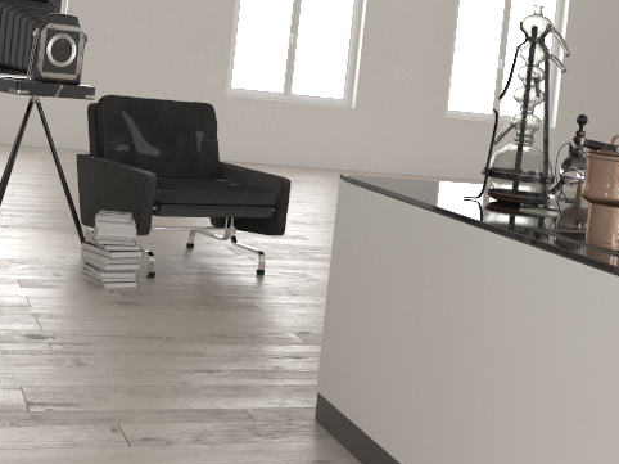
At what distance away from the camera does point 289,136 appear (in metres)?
14.8

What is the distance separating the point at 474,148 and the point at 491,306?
12882mm

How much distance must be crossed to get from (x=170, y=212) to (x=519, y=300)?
378cm

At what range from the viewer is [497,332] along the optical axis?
2996 mm

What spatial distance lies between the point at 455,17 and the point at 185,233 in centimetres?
816

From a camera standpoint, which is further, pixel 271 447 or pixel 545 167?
pixel 271 447

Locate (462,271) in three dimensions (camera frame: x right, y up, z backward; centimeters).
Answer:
(43, -11, -319)

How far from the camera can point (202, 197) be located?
6520 mm

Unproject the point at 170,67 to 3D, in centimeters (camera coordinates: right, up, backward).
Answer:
(-173, 204, -1410)

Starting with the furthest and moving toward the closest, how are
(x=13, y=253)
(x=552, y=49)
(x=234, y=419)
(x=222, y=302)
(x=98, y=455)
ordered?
(x=552, y=49), (x=13, y=253), (x=222, y=302), (x=234, y=419), (x=98, y=455)

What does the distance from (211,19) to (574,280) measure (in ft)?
39.3

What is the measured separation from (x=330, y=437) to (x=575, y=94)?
12945 millimetres

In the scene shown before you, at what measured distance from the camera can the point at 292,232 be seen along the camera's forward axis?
29.0 feet

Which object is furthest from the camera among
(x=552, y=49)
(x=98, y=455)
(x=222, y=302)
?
(x=552, y=49)

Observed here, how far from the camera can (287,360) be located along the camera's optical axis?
16.4 feet

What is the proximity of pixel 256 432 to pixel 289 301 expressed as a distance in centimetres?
225

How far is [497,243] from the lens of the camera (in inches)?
119

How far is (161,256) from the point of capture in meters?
7.20

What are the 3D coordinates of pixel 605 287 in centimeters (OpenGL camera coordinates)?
(66, -12, -255)

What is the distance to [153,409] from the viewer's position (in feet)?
13.6

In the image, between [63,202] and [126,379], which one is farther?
[63,202]

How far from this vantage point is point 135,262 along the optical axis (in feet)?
20.4

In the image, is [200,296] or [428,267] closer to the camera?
[428,267]
